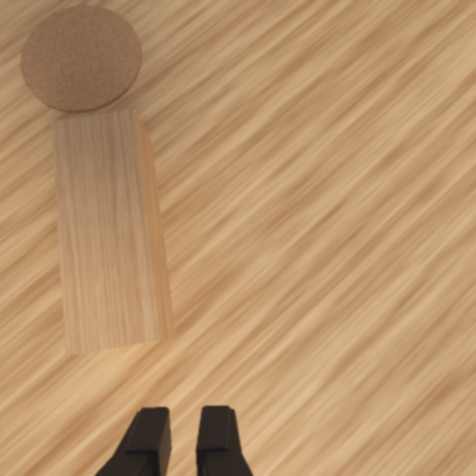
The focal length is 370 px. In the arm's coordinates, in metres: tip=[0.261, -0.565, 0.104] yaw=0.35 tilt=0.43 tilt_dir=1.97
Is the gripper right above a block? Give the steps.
Block: pixel (109, 233)
Going straight down, the gripper lands at: (221, 367)
Error right in the image ≈ -0.063 m
Error up in the image ≈ 0.082 m
Image right, in the arm's axes = (cos(yaw), sin(yaw)) = (cos(0.35), sin(0.35)) = (0.939, 0.343)
Image up, in the arm's axes = (-sin(yaw), cos(yaw)) = (-0.343, 0.939)
Move = error right · image right + error up · image up = -0.063 · (0.939, 0.343) + 0.082 · (-0.343, 0.939) = (-0.087, 0.055) m
New position = tip + move = (0.261, -0.565) + (-0.087, 0.055) = (0.174, -0.510) m
Length of the move = √((-0.087)² + 0.055²) = 0.103 m
Lined up (within 0.02 m)? 0.103 ≥ 0.02, so no
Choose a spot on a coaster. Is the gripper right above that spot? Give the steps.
Coaster: pixel (81, 58)
Going straight down, the gripper lands at: (221, 367)
Error right in the image ≈ -0.108 m
Error up in the image ≈ 0.233 m
Image right, in the arm's axes = (cos(yaw), sin(yaw)) = (cos(0.35), sin(0.35)) = (0.939, 0.343)
Image up, in the arm's axes = (-sin(yaw), cos(yaw)) = (-0.343, 0.939)
Move = error right · image right + error up · image up = -0.108 · (0.939, 0.343) + 0.233 · (-0.343, 0.939) = (-0.181, 0.182) m
New position = tip + move = (0.261, -0.565) + (-0.181, 0.182) = (0.080, -0.383) m
Length of the move = √((-0.181)² + 0.182²) = 0.257 m
Lined up (within 0.02 m)? 0.257 ≥ 0.02, so no
